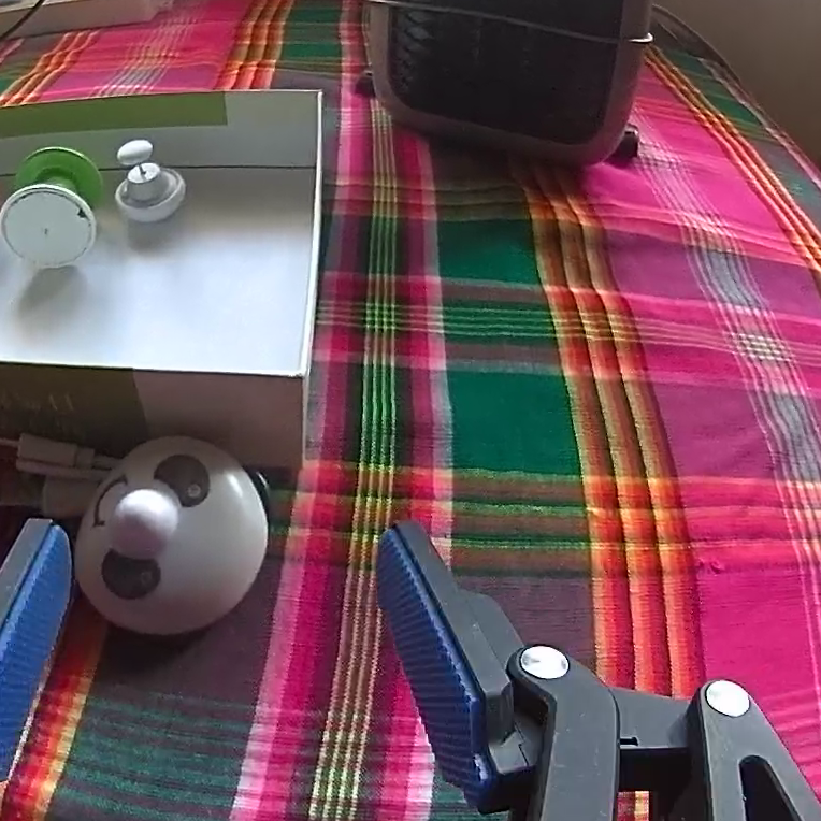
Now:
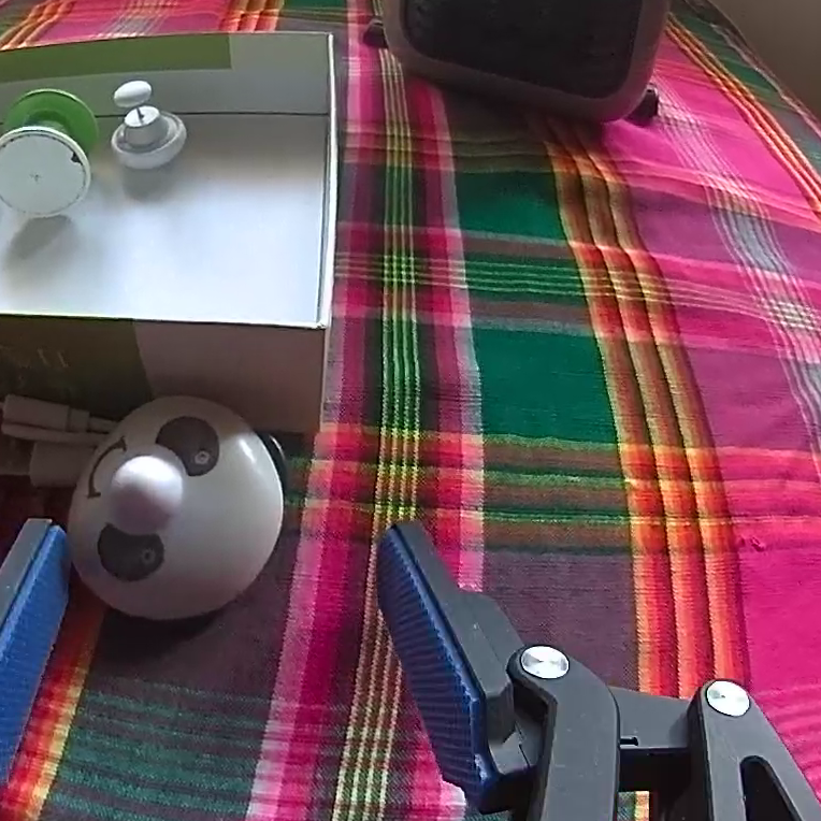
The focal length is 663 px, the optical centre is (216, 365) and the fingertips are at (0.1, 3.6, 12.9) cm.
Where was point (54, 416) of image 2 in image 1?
[63, 453]
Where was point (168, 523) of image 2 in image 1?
[164, 550]
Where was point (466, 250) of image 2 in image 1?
[444, 297]
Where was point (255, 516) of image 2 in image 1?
[242, 543]
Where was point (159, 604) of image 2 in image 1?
[155, 621]
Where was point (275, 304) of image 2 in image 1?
[262, 352]
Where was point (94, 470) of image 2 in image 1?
[99, 501]
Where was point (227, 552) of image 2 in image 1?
[216, 575]
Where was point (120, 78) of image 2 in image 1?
[124, 136]
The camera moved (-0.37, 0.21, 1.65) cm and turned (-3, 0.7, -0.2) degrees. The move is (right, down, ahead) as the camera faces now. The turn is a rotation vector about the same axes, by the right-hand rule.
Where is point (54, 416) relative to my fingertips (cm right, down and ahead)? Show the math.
Match in image 1: (63, 453)
Lens distortion: small
Corrected for the turn = (63, 453) rotated by (3, -0.7, 0.2) degrees = (55, 418)
Parallax in y = 418 - 416 = 2 px, too small to triangulate
Estimated depth: about 14.1 cm
Right of the camera = (x - centre x) * depth / focal length = (54 - 216) * 14.1 / 663 = -3.4 cm
Down from the camera = (y - centre y) * depth / focal length = (416 - 365) * 14.1 / 663 = 1.1 cm
From the fingertips = (right, down, depth) - fingertips = (-3.4, 1.1, 14.1) - (0.1, 3.6, 12.9) = (-3.5, -2.5, 1.2) cm
Between the fingers? no
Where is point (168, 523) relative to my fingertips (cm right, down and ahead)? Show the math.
Match in image 1: (164, 550)
Lens distortion: small
Corrected for the turn = (164, 550) rotated by (3, -0.7, 0.2) degrees = (156, 513)
Parallax in x = 156 - 168 = -12 px
Pixels from centre = 156 - 216 = -60 px
Depth = (focal length * move right - pixels from centre * move ahead) / parallax = (663 * (-0.37) - (-60) * 1.65) / (-12) = (-245.31 - (-99)) / (-12) = -146.31 / (-12) = 12.2 cm
Right of the camera = (x - centre x) * depth / focal length = (168 - 216) * 12.2 / 663 = -0.9 cm
Down from the camera = (y - centre y) * depth / focal length = (523 - 365) * 12.2 / 663 = 2.9 cm
From the fingertips = (right, down, depth) - fingertips = (-0.9, 2.9, 12.2) - (0.1, 3.6, 12.9) = (-1.0, -0.7, -0.7) cm
Between the fingers? yes
